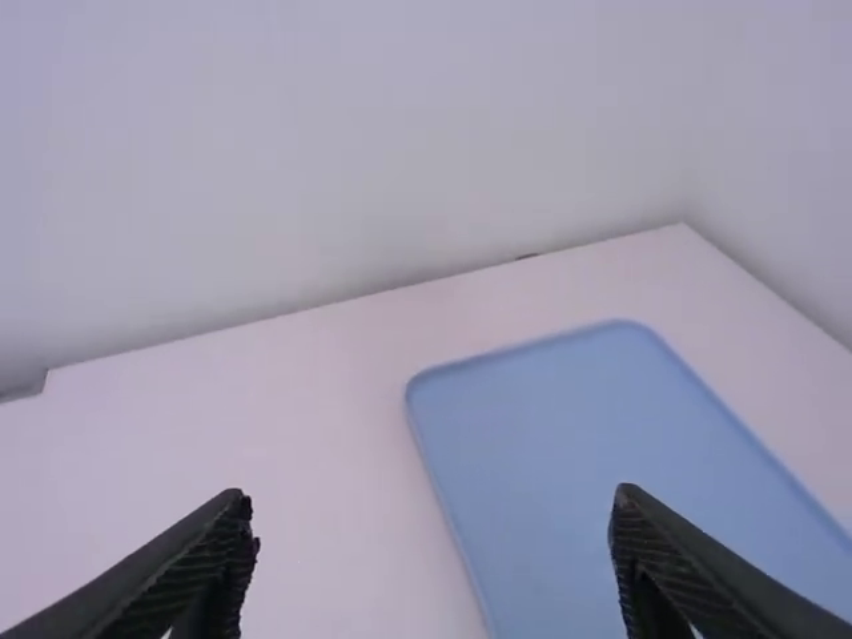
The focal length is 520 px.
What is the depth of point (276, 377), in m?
0.51
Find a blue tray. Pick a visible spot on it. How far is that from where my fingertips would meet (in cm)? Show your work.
Where the fingertips would meet: at (431, 516), depth ≈ 9.5 cm
Blue tray: at (573, 427), depth ≈ 46.2 cm
Ahead = object depth − fingertip depth = 46.2 − 9.5 = 36.7 cm
Right of the fingertips ≈ 12.8 cm
Down from the fingertips ≈ 5.6 cm
Total distance = √(ahead² + right² + down²) = √(36.7² + 12.8² + 5.6²) = 39.3 cm
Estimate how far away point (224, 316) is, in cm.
57.4
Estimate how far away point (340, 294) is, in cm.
61.0
